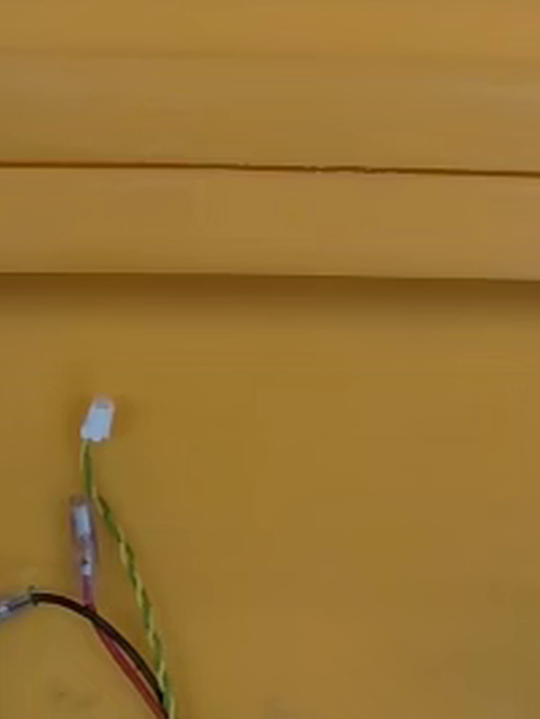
measured depth of the yellow bin at (434, 608): 9 inches.
closest to lens, the point at (330, 223) or the point at (282, 386): The point at (330, 223).
3D dist the point at (330, 223) to the point at (282, 386): 3 inches.
the point at (36, 199) z-depth: 6 inches.
measured depth of the point at (70, 396): 9 inches.
